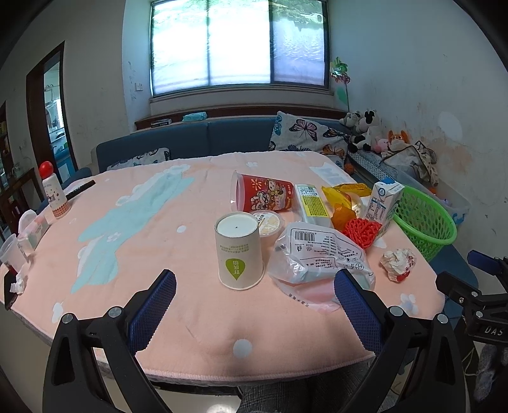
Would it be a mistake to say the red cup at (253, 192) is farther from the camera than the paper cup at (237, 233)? no
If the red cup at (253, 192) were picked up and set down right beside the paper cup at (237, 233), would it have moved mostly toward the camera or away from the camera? toward the camera
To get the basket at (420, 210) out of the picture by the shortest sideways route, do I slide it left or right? right
